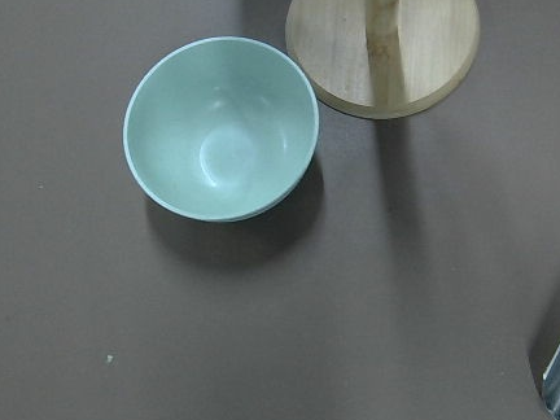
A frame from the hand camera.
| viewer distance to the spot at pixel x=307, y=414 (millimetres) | 406 |
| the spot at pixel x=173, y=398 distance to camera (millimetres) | 420 |
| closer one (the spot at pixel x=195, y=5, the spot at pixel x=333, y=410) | spot at pixel x=333, y=410 |
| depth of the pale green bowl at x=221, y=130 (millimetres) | 459 |
